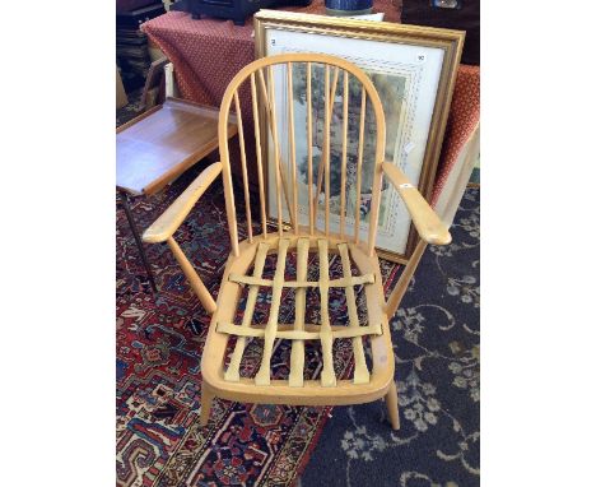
The width of the framed print is 2.5ft.
The chair seat at (x=298, y=328) is roughly 1.5ft across.
Comparing the chair seat at (x=298, y=328) and the dark wooden object at (x=162, y=152), the smaller distance from the camera belongs to the chair seat.
